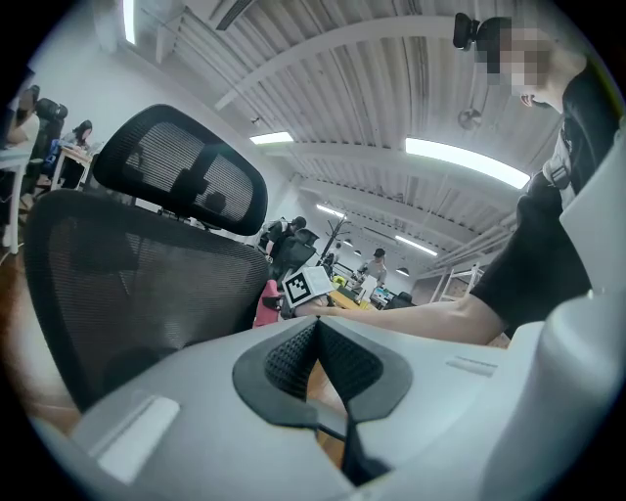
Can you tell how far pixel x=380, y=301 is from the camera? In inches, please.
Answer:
121in
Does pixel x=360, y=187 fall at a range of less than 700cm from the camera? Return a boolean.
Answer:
true
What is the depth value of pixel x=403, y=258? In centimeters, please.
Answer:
445cm
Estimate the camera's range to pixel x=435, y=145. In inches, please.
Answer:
35in
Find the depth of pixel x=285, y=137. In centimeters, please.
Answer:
198cm
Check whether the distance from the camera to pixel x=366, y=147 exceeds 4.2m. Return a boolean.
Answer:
false
